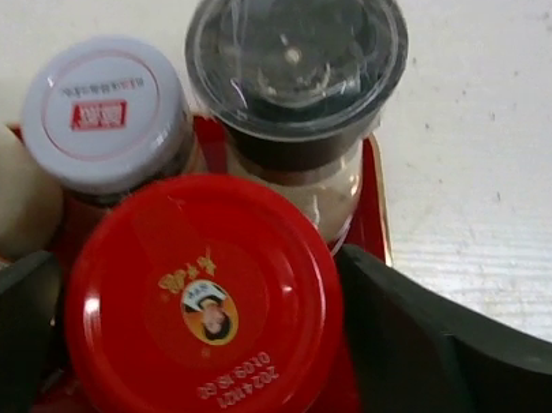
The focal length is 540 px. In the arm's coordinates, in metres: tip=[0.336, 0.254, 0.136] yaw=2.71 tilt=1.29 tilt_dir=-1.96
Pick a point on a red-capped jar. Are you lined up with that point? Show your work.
Red-capped jar: at (203, 301)
Spot straight below the gripper: (195, 261)
Offset right in the picture ≈ 0.006 m
Offset up in the picture ≈ -0.017 m
Picture right, in the arm's axes = (cos(yaw), sin(yaw)) = (cos(2.71), sin(2.71)) = (-0.908, 0.418)
Picture up, in the arm's axes = (-sin(yaw), cos(yaw)) = (-0.418, -0.908)
Move = offset right × picture right + offset up × picture up = 0.006 × (-0.908, 0.418) + (-0.017) × (-0.418, -0.908) = (0.002, 0.018) m
New position = tip + move = (0.336, 0.254) + (0.002, 0.018) = (0.338, 0.272) m
Distance to move = √(0.002² + 0.018²) = 0.018 m
Lined up (within 0.02 m)? 0.018 < 0.02, so yes
